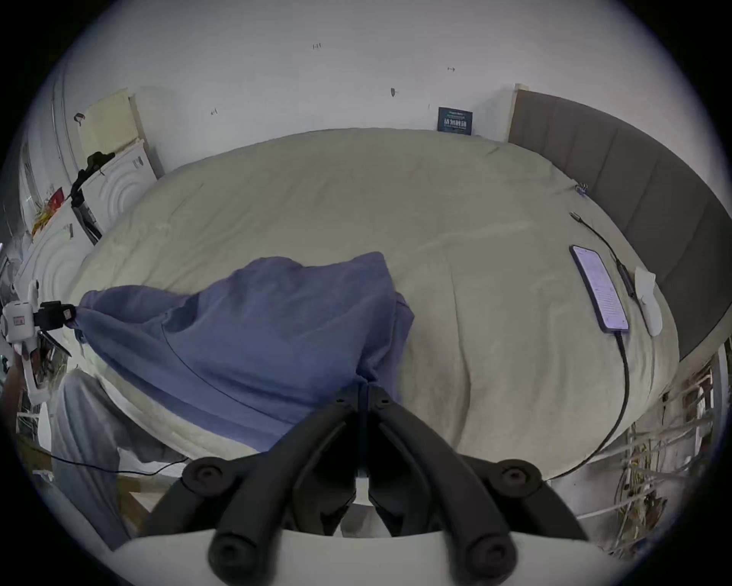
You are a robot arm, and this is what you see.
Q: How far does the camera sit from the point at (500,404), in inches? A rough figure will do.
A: 6 inches.
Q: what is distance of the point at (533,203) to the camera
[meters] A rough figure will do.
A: 0.32 meters.
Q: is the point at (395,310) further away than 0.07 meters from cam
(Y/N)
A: Y.
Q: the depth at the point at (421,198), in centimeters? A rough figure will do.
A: 32 centimeters.
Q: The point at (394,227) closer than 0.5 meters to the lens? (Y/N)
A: Y.
